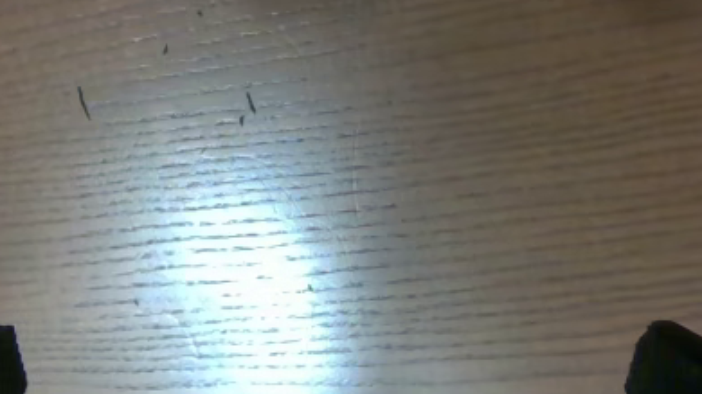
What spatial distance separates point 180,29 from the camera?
16.1cm

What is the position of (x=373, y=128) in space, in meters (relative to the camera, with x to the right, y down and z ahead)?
(0.006, -0.020, 0.173)

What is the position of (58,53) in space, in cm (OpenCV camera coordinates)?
(-8.7, -4.3, 16.4)

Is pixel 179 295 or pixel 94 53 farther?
pixel 179 295

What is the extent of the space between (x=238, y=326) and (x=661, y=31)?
0.511 ft

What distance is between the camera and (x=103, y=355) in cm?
20.7

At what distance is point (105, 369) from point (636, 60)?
0.658ft

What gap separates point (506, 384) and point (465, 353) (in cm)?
1.9

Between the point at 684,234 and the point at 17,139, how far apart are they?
207 millimetres

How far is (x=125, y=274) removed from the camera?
0.635 ft

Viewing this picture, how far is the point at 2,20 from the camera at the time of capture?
16.0cm

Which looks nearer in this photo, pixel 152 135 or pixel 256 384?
pixel 152 135

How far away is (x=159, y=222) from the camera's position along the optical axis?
0.19 m

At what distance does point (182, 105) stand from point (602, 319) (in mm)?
149

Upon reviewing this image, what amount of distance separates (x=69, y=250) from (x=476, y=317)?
13.7 cm

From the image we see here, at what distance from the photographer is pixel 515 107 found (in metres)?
0.17

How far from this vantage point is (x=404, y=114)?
171 millimetres

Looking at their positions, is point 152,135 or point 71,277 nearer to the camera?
point 152,135

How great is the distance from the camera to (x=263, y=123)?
17.2 cm

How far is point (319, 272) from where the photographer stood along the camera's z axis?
0.631 feet

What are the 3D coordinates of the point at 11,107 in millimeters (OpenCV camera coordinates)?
(-105, -28, 170)

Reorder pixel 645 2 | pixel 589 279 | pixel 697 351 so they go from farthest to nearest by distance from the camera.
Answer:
pixel 589 279
pixel 645 2
pixel 697 351

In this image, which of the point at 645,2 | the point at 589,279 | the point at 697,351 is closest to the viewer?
the point at 697,351
